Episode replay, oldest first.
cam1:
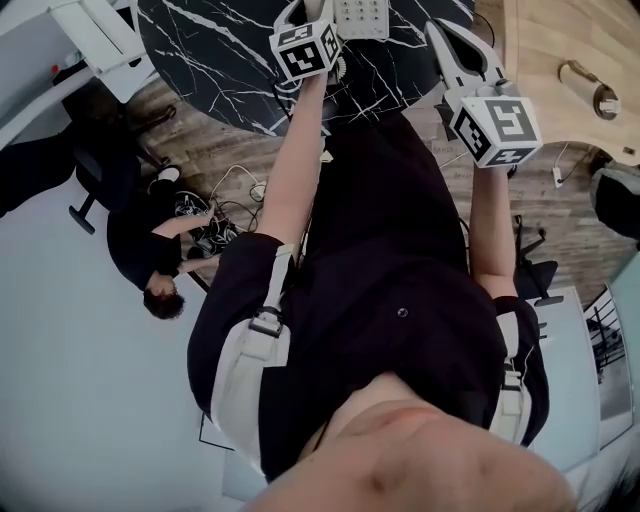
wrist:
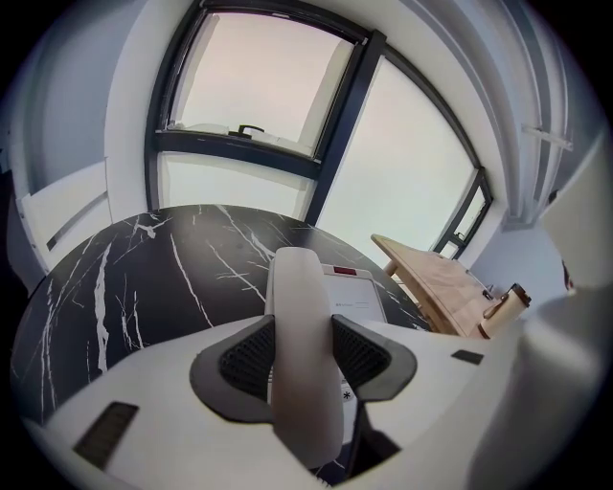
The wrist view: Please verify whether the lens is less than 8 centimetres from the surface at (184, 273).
no
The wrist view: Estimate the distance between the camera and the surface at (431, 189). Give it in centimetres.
about 95.9 centimetres
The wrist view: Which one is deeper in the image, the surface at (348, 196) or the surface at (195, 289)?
the surface at (348, 196)
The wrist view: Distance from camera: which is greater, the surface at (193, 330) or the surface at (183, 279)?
the surface at (183, 279)
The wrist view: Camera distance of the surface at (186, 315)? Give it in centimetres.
about 14.3 centimetres
